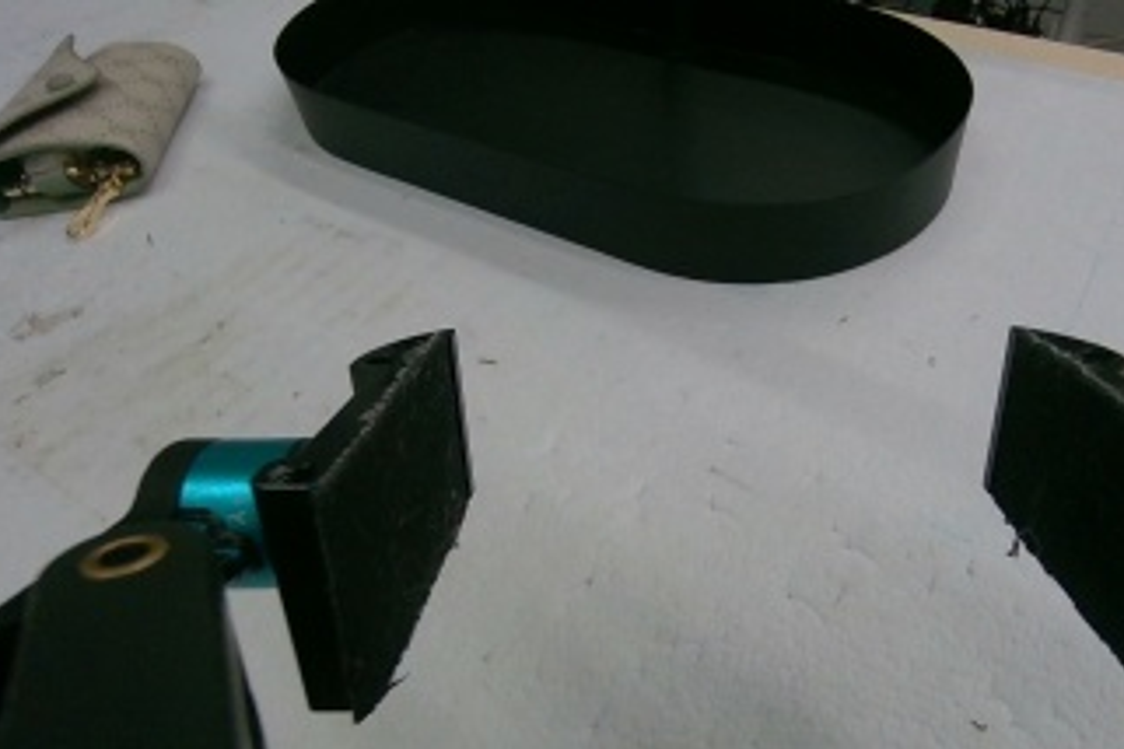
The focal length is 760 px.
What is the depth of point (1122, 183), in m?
0.275
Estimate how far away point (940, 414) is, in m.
0.206
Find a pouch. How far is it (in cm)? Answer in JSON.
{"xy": [82, 120], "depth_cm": 29.3}
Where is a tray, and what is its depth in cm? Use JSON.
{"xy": [628, 211], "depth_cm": 24.0}
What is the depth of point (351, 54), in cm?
37.1
